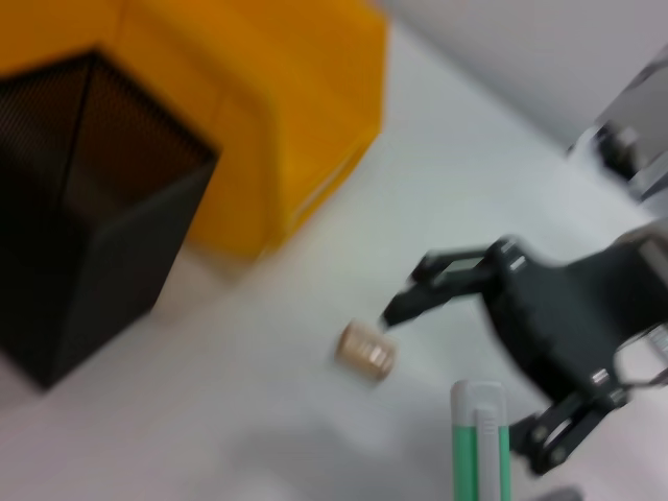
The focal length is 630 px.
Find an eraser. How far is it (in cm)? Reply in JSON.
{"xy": [365, 350], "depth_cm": 37.0}
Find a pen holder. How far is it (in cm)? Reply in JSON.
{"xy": [95, 209], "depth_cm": 31.8}
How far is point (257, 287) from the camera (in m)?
0.379
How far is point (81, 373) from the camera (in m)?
0.298
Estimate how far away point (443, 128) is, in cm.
60.4
